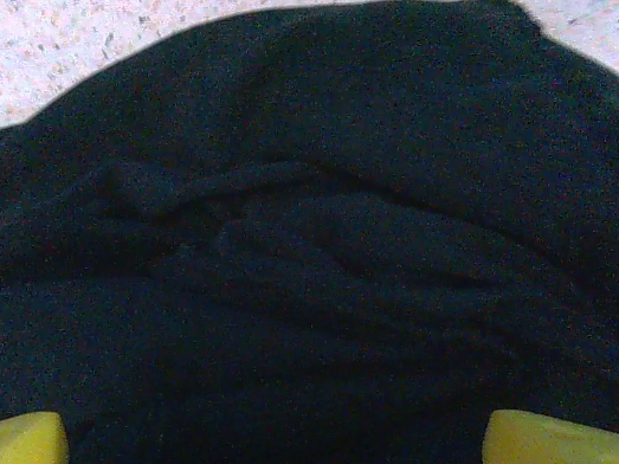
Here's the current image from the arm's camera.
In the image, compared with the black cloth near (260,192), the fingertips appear lower.
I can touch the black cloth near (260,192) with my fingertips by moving 0 centimetres left, 3 centimetres up and 8 centimetres forward.
